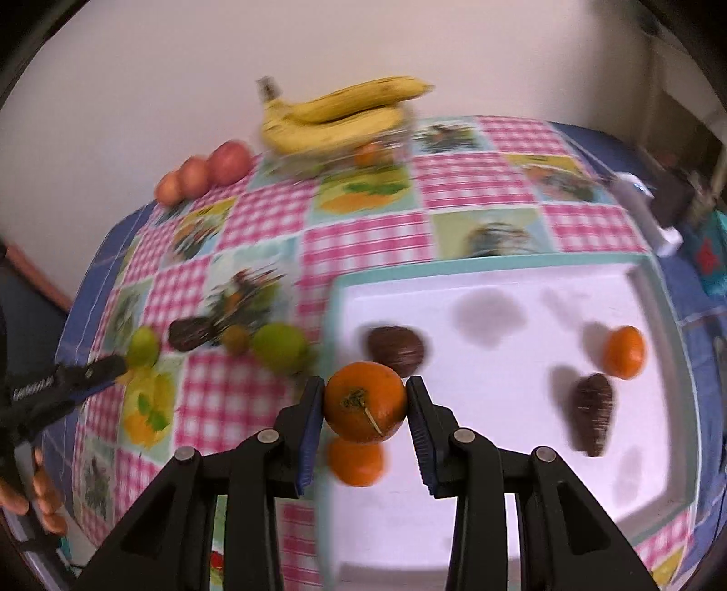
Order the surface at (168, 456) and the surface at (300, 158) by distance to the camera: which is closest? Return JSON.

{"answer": "surface at (168, 456)"}

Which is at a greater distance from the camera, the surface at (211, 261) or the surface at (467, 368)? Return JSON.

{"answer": "surface at (211, 261)"}

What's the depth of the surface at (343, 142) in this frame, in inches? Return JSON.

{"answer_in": 10.6}

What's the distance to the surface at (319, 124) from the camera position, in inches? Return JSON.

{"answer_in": 11.7}

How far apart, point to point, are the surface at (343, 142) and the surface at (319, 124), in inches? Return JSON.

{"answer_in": 2.7}

